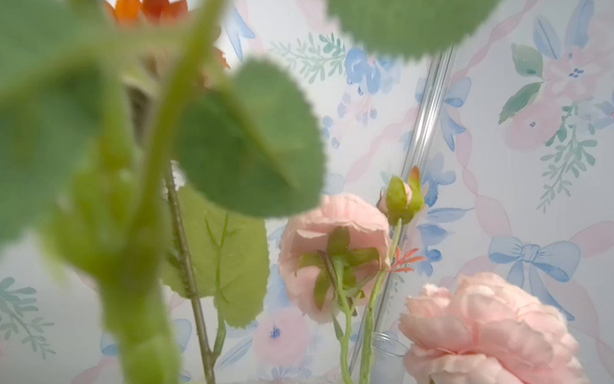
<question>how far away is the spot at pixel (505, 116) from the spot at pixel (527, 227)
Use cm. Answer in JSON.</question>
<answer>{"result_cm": 21.2}</answer>
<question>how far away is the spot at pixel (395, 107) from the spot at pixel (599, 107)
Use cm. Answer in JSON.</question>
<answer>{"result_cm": 35.5}</answer>
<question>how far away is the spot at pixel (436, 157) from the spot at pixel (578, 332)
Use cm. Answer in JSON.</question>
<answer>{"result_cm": 42.0}</answer>
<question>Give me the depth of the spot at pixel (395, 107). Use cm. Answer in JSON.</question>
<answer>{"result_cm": 82.0}</answer>
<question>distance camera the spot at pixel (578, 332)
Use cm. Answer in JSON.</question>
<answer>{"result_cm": 53.2}</answer>
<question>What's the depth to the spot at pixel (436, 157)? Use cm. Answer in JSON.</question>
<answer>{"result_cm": 82.5}</answer>
